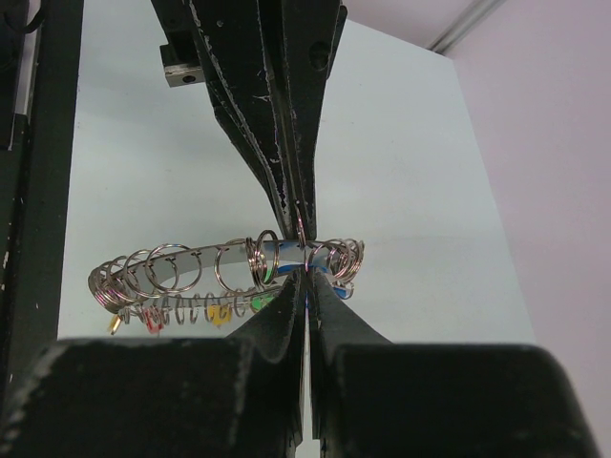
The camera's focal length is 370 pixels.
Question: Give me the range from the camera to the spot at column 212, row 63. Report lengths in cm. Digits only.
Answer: 13.1

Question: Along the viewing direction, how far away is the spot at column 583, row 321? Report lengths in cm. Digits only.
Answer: 58.1

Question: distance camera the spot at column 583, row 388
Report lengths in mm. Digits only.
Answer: 579

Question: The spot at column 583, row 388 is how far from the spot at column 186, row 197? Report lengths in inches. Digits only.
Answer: 25.8

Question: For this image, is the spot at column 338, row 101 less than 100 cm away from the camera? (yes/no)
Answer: Yes.

